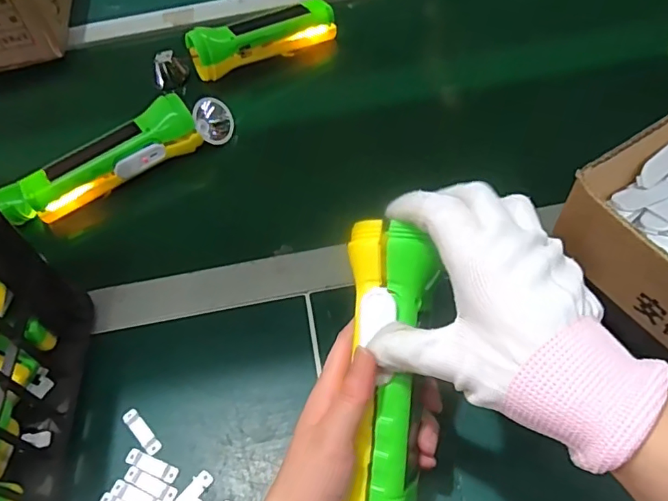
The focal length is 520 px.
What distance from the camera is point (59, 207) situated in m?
0.473

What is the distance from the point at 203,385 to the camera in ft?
1.184

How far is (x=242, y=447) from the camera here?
0.326 m

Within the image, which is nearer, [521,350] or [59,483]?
[521,350]

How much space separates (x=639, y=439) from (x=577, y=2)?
0.992 m

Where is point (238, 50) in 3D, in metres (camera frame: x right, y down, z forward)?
(-0.105, -0.217, 0.585)

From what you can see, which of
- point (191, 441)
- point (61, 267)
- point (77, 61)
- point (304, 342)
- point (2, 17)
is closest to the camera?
point (191, 441)

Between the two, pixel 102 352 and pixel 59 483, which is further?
pixel 102 352

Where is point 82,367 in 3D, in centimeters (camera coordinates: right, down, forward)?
(-18.1, 8.5, 36.7)

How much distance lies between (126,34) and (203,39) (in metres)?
0.195

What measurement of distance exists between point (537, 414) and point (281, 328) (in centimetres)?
21.7

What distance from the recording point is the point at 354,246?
287 mm

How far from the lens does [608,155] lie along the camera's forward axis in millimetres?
328

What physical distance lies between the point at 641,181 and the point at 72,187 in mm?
460

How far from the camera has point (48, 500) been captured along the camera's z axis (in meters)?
0.309

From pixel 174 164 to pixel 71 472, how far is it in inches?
11.67

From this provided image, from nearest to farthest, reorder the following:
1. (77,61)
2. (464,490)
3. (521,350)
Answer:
(521,350), (464,490), (77,61)

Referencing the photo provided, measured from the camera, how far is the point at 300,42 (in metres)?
0.617

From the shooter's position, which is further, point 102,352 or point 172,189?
point 172,189

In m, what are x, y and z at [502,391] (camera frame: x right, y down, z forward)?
(0.068, 0.057, 0.206)

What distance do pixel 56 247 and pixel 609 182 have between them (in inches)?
18.68

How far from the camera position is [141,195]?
51.9cm

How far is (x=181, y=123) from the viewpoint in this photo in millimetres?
499
